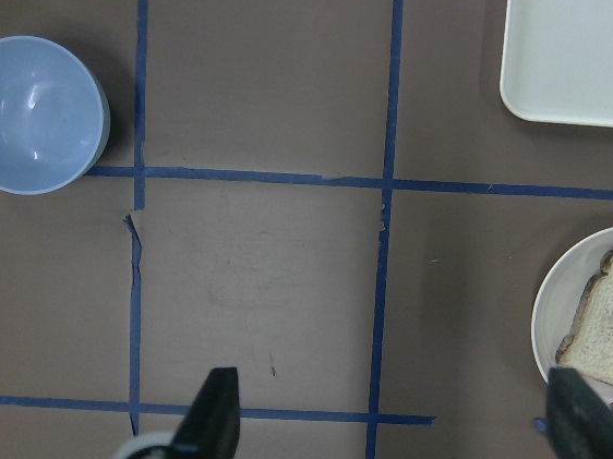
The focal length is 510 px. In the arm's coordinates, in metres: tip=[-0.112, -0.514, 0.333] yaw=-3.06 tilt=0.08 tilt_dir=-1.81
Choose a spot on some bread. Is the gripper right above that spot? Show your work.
Bread: pixel (600, 347)
Where the gripper would land: (356, 246)
Offset right in the picture ≈ 0.231 m
Offset up in the picture ≈ -0.100 m
Picture right, in the arm's axes = (cos(yaw), sin(yaw)) = (cos(-3.06), sin(-3.06)) = (-0.997, -0.082)
Picture up, in the arm's axes = (-sin(yaw), cos(yaw)) = (0.082, -0.997)
Move = offset right × picture right + offset up × picture up = 0.231 × (-0.997, -0.082) + (-0.100) × (0.082, -0.997) = (-0.239, 0.081) m
Target = tip + move = (-0.112, -0.514) + (-0.239, 0.081) = (-0.351, -0.433) m
Length of the move = √((-0.239)² + 0.081²) = 0.252 m
Lined up (within 0.02 m)? 0.252 ≥ 0.02, so no
